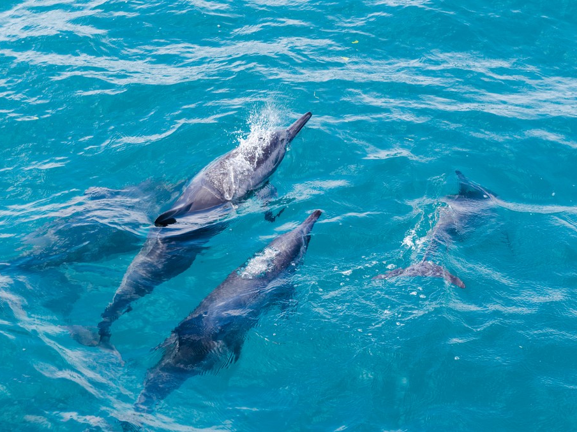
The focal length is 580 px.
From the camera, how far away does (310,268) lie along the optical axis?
12.1 metres

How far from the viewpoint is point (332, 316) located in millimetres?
10961

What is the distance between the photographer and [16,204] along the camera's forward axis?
14.0 metres

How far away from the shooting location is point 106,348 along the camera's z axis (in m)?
10.5

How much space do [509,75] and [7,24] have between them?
58.8 feet

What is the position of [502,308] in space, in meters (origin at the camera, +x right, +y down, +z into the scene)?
(4.18, 1.82, 11.31)

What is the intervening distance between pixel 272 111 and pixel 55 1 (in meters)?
11.5

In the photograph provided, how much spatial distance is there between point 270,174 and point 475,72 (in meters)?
8.52

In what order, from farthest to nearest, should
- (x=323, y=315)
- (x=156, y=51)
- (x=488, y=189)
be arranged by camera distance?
(x=156, y=51) → (x=488, y=189) → (x=323, y=315)

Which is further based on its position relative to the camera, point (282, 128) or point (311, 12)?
point (311, 12)

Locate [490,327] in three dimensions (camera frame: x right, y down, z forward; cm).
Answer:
(381, 210, 1089)

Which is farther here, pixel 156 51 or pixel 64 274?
pixel 156 51

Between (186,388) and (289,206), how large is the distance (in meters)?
5.65

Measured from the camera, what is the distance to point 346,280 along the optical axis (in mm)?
11703

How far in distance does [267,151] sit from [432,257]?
5.49m

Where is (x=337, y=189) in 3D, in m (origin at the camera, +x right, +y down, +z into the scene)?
(1.23, -0.66, 14.39)

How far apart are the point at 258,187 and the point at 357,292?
452cm

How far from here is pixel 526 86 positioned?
18.6 meters

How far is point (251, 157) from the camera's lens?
15.2 meters

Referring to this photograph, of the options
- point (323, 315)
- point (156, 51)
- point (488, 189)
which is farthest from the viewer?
point (156, 51)

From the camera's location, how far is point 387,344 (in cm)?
1046

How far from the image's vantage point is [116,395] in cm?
960

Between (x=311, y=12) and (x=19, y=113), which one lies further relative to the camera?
(x=311, y=12)
